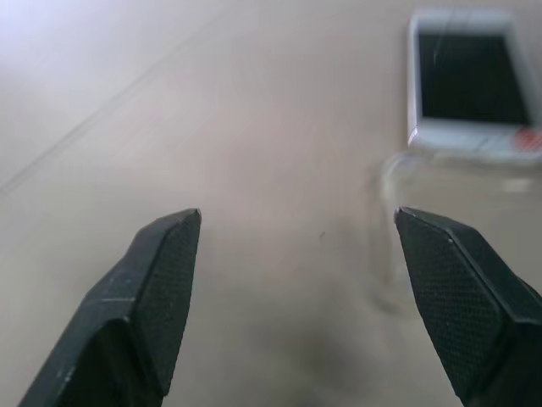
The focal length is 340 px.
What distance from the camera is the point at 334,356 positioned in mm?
93

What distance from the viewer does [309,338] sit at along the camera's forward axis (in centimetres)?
9.7

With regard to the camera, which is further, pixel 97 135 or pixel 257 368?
pixel 97 135

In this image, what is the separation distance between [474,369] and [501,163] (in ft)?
0.33

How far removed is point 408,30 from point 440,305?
168 mm

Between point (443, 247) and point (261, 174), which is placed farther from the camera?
point (261, 174)

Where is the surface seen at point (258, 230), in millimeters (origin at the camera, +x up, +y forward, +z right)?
(-9, 122, -4)

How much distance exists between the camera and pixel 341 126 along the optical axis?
14.9 centimetres

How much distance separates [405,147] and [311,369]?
0.10 meters

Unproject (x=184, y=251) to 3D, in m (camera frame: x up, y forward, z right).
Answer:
(-0.012, 0.084, -0.022)

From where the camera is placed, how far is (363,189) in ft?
0.42

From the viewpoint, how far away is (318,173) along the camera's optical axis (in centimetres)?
13.5

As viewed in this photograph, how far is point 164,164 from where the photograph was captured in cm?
14.7

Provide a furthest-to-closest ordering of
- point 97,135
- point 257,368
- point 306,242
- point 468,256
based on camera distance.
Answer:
point 97,135 > point 306,242 > point 257,368 > point 468,256

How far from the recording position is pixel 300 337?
0.319ft

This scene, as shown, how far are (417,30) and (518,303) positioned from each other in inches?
6.93

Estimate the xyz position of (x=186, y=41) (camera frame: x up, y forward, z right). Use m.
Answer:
(0.101, 0.205, -0.052)

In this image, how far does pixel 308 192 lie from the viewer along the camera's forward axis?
0.13 meters

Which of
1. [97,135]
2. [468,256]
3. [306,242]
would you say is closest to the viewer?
[468,256]

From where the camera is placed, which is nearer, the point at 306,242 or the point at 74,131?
the point at 306,242

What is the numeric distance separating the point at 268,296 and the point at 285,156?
0.06 meters

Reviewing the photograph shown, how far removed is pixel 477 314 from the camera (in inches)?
2.46
